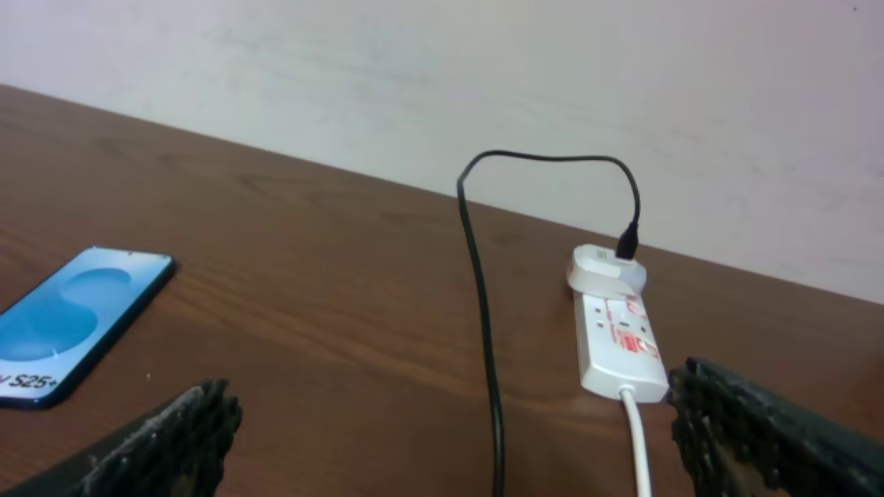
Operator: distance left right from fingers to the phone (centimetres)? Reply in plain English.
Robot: It comes to 25.5 cm left.
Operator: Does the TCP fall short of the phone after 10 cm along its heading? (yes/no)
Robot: Yes.
